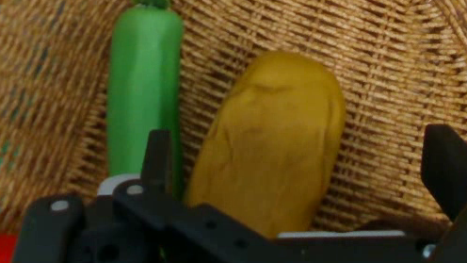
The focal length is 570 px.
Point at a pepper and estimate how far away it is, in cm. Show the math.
Position in the image: (142, 106)
Edges: (110, 55), (179, 61)
Span in pixels = sqrt((179 - 110)^2 + (61 - 55)^2) = 69 px
True span: about 2.8 cm
Depth = focal length * true span / span in pixels = 570 * 2.8 / 69 = 23.1 cm
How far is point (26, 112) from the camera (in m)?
0.24
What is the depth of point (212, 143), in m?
0.20
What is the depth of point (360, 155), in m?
0.25
